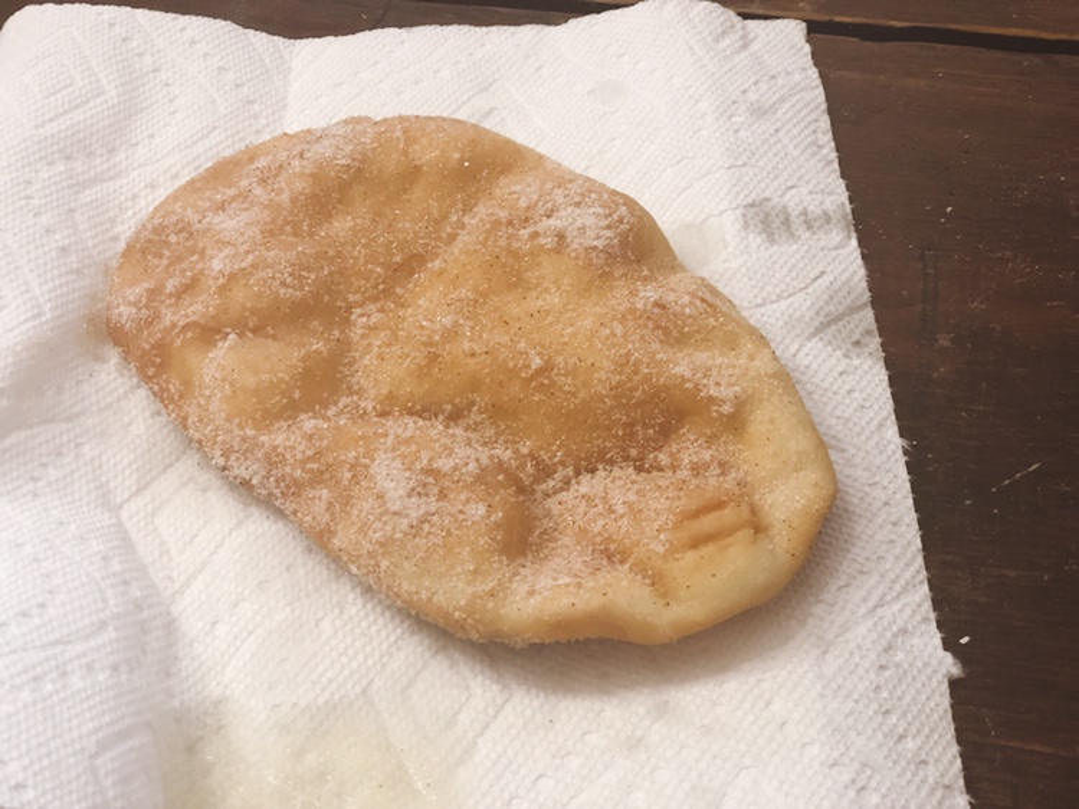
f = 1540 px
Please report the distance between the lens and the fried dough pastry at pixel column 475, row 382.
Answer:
Approximately 39.8 centimeters
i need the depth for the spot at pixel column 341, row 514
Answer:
Approximately 38.5 centimeters
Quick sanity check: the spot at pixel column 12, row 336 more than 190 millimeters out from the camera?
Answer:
Yes
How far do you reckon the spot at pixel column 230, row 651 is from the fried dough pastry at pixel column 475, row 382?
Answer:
Approximately 9.1 centimeters
